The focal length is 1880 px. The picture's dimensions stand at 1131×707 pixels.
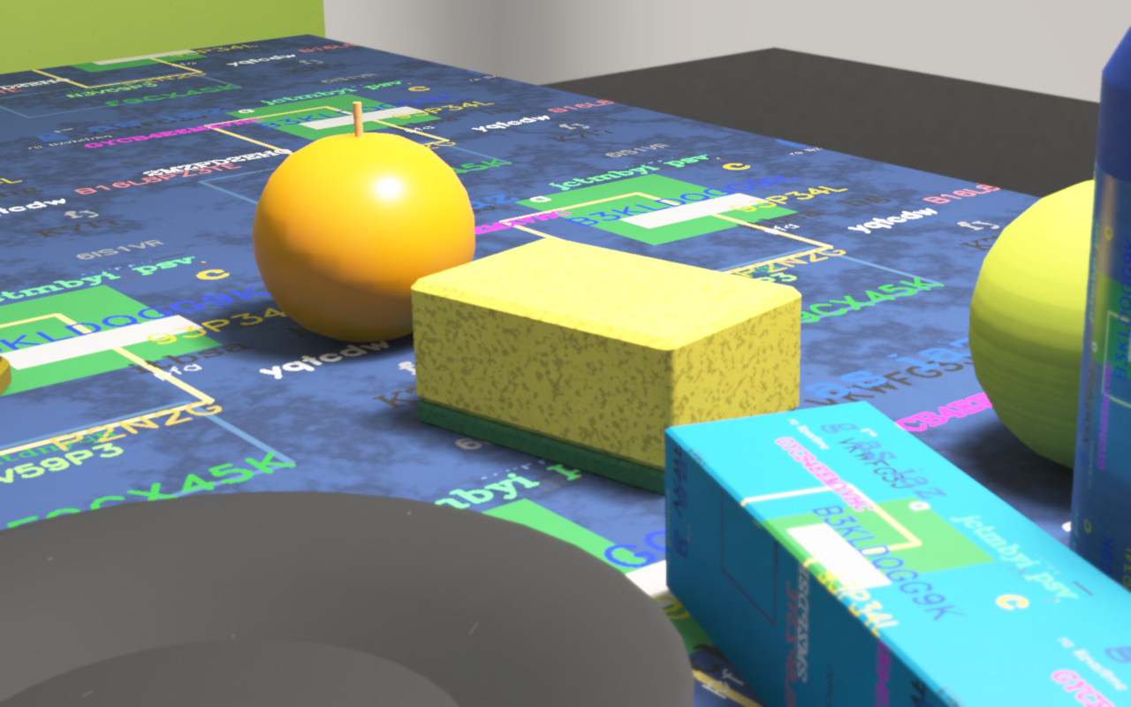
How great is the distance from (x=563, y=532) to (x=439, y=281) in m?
0.088

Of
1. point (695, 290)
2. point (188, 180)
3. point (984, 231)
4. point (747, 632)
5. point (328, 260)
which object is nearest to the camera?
point (747, 632)

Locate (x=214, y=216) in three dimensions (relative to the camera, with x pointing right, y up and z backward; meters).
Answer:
(-0.135, 0.053, -0.722)

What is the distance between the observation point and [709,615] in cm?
37.9

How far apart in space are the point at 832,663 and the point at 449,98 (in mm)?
651

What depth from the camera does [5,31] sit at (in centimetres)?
103.0

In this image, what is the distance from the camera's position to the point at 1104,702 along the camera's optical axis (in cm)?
27.9

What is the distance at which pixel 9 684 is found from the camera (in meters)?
0.359

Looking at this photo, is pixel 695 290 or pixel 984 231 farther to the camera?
pixel 984 231

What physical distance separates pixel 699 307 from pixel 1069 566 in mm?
157

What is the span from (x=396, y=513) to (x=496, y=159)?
0.423 meters

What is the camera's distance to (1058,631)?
30.1 cm

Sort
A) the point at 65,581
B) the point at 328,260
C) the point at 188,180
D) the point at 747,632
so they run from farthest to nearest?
the point at 188,180
the point at 328,260
the point at 65,581
the point at 747,632

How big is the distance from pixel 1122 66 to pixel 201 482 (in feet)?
0.809

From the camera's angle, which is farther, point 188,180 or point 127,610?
point 188,180

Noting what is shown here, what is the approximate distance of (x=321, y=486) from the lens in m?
0.463

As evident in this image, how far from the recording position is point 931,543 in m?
0.334

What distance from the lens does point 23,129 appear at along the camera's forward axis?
0.888 m

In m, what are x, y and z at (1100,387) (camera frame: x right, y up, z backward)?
(0.098, -0.006, -0.345)

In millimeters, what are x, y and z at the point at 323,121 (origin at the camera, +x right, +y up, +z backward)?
(-114, 110, -890)

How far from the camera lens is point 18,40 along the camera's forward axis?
40.78 inches

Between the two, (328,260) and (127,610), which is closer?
(127,610)

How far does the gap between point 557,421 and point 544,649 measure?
0.398ft
